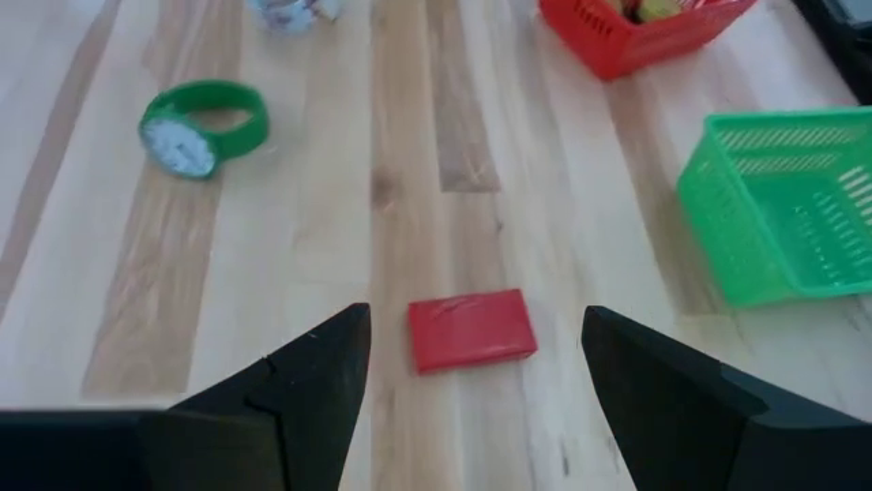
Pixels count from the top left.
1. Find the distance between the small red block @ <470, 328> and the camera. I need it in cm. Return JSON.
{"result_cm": 22.5}
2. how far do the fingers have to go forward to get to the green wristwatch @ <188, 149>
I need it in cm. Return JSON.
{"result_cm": 15.3}
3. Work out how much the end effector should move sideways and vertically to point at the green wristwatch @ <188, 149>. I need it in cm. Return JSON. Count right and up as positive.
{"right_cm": -15.0, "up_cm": 2.1}
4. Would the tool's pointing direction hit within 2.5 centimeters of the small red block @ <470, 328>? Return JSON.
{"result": false}
